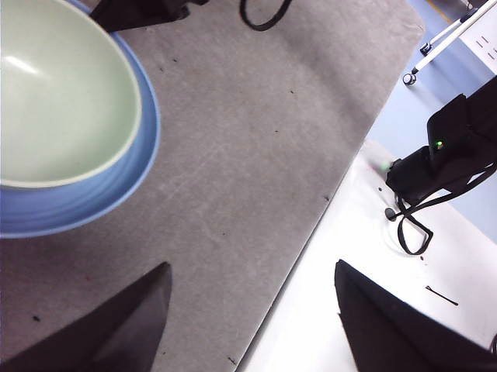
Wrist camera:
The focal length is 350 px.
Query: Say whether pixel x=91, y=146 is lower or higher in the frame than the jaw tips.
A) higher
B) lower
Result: A
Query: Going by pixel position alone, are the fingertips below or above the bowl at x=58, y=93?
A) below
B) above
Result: A
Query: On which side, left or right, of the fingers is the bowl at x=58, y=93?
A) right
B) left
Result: B
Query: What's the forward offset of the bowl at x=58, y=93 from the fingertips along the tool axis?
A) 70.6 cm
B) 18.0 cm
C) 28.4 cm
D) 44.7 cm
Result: B
